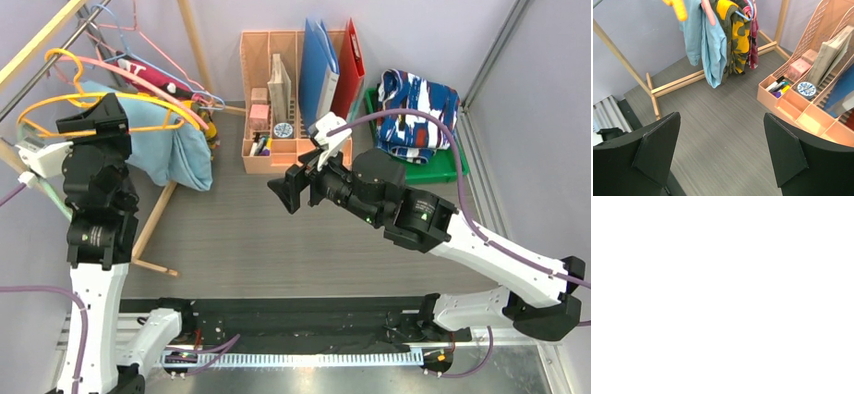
Relative to the camera, the spot at pixel (646, 24) sits at a depth of 60.2 cm.
The range from the camera to the light blue trousers seen at (711, 53) is 44.5 cm.
The light blue trousers seen at (711, 53) and the spot at pixel (646, 24) sit about 34.3 cm from each other.
The range from the camera to the spot at pixel (633, 8) is 54.6 cm.
